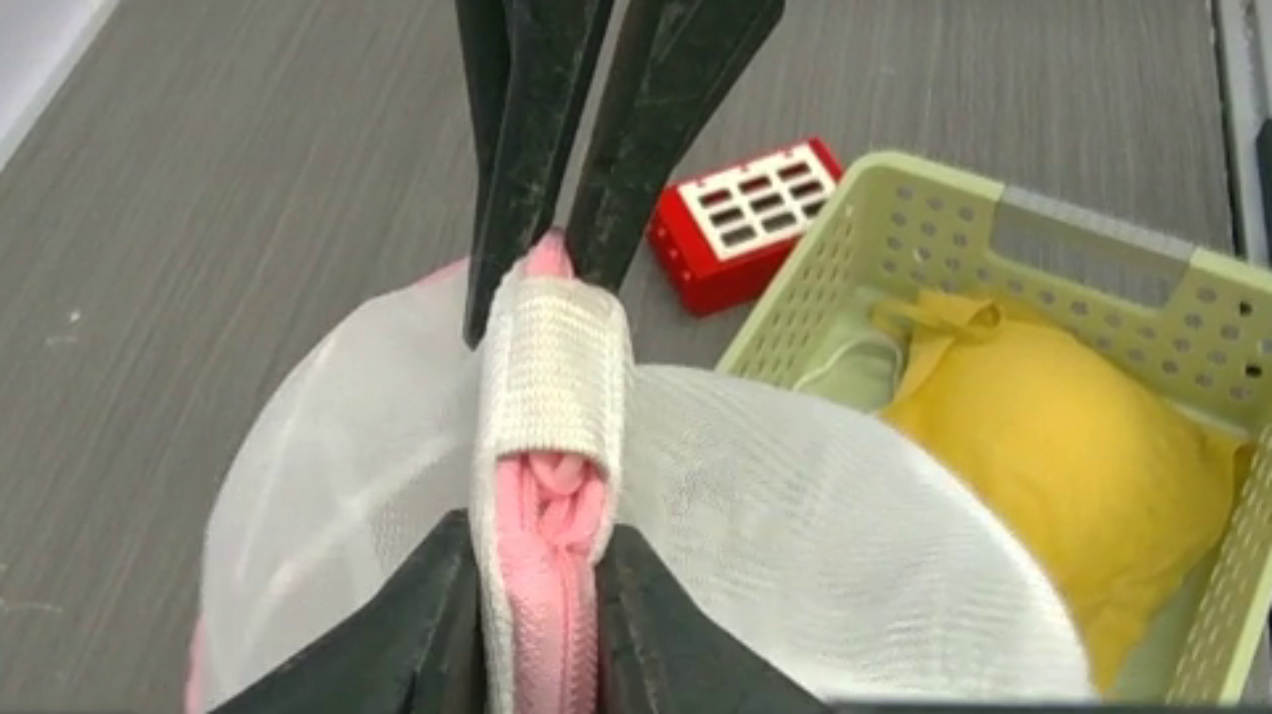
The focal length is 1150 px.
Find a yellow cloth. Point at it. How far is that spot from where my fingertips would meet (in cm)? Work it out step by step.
Where the fingertips would meet: pixel (535, 541), depth ≈ 14.9 cm
Yellow cloth: pixel (1088, 464), depth ≈ 45.7 cm
Ahead = object depth - fingertip depth = 45.7 - 14.9 = 30.8 cm
Right of the fingertips ≈ 21.7 cm
Down from the fingertips ≈ 0.6 cm
Straight-line distance = √(ahead² + right² + down²) = √(30.8² + 21.7² + 0.6²) = 37.7 cm
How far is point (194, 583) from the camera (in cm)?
52.9
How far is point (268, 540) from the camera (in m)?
0.170
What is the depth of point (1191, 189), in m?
0.593
